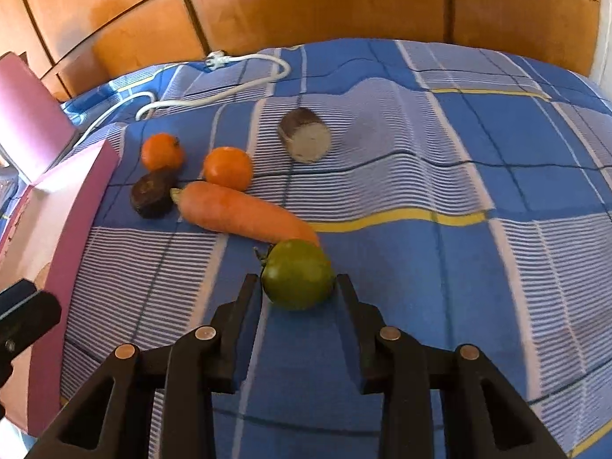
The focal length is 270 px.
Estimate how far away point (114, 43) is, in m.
0.346
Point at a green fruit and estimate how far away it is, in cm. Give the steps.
Location: (298, 276)
Edge pixels: (280, 242), (312, 306)
Size in pixels = √((312 - 280)² + (306 - 242)²) = 72 px
Physical size ≈ 3.2 cm
Distance = focal length × physical size / size in pixels = 270 × 3.2 / 72 = 12.0 cm
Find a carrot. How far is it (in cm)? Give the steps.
Location: (210, 206)
Edge pixels: (240, 235), (251, 196)
Size in pixels = √((251 - 240)² + (235 - 196)²) = 41 px
Physical size ≈ 2.3 cm
Distance = focal length × physical size / size in pixels = 270 × 2.3 / 41 = 15.1 cm
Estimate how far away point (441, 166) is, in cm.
16.3
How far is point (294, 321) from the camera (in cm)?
12.2
